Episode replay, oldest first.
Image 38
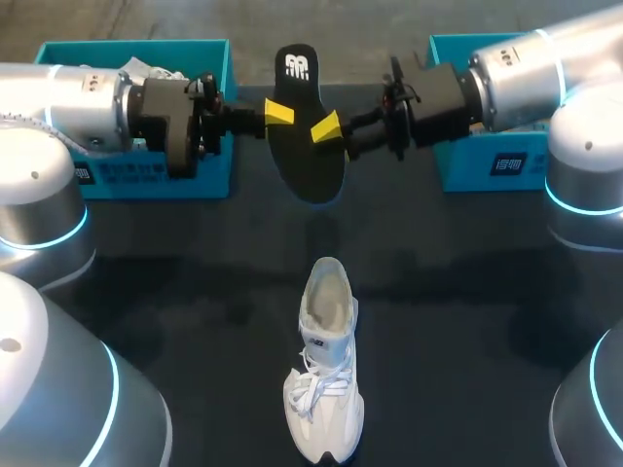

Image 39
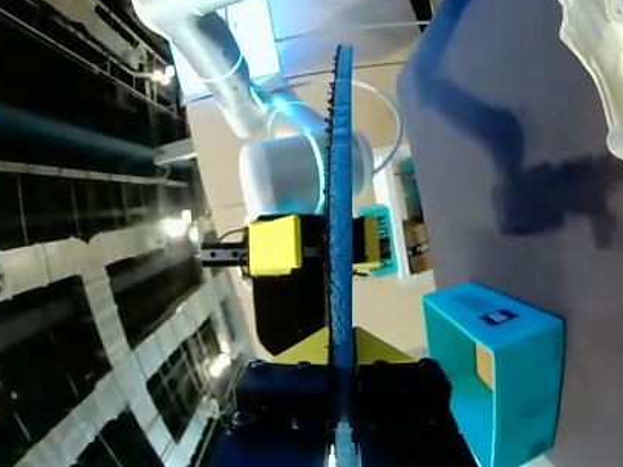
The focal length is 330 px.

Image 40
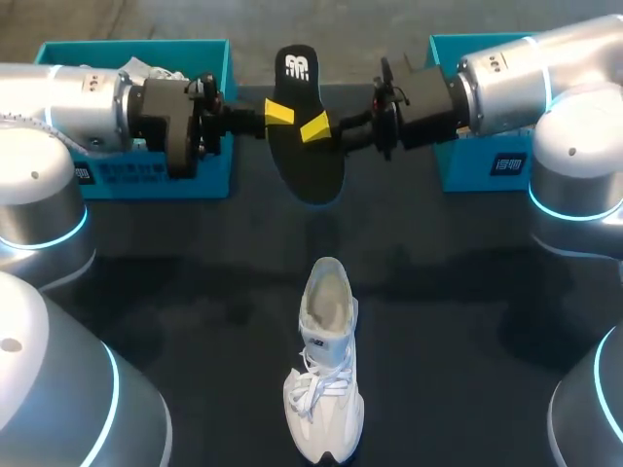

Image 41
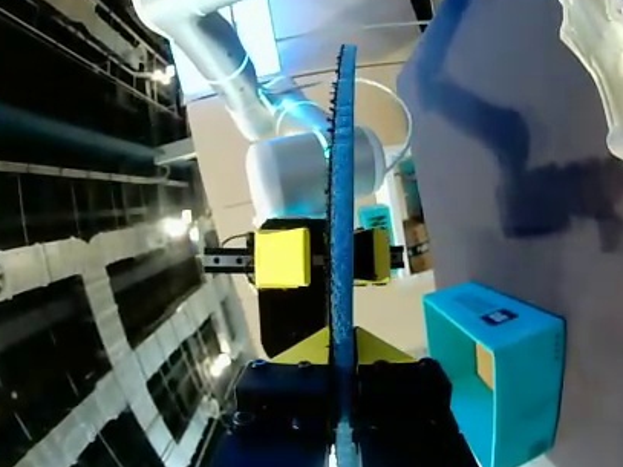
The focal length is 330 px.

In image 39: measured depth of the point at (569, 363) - 0.36 m
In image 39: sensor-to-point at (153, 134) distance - 5.90 m
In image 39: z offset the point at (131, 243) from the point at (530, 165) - 4.87 m
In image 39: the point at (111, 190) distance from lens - 4.85 m
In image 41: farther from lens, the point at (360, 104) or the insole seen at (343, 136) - the point at (360, 104)
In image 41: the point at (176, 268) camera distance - 6.54 m
